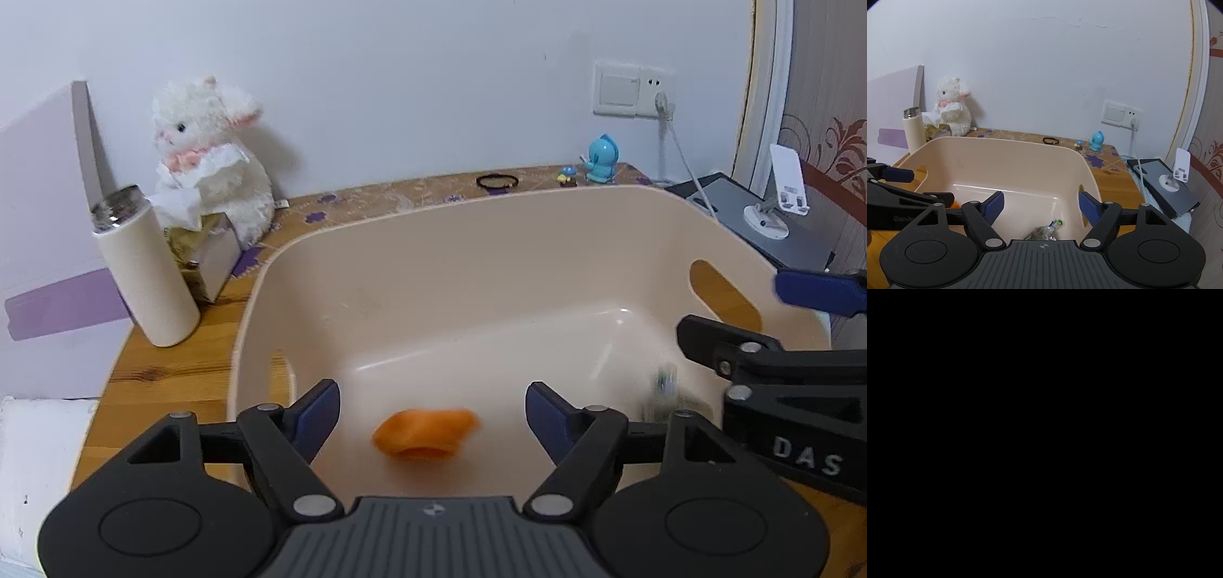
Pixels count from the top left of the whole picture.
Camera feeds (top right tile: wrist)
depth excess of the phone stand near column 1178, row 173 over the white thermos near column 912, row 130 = 7.3 centimeters
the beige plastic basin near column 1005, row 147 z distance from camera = 30.0 centimeters
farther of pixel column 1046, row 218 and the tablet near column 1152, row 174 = the tablet near column 1152, row 174
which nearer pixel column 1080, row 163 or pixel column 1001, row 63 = pixel column 1080, row 163
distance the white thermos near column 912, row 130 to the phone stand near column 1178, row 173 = 82.0 centimeters
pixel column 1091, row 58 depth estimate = 49.2 centimeters
